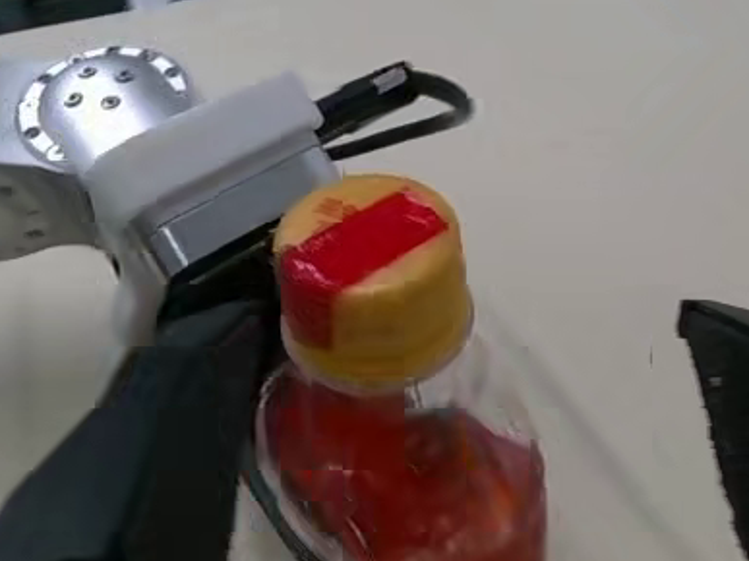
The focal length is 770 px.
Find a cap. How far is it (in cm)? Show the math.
Position in the image: (376, 302)
Edges: (361, 175), (385, 386)
Size in pixels = √((385 − 361)² + (386 − 175)²) = 212 px
Physical size ≈ 3.4 cm
Depth = focal length × physical size / size in pixels = 770 × 3.4 / 212 = 12.3 cm
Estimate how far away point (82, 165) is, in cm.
22.0
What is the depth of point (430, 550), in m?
0.14
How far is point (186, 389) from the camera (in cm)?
7.5
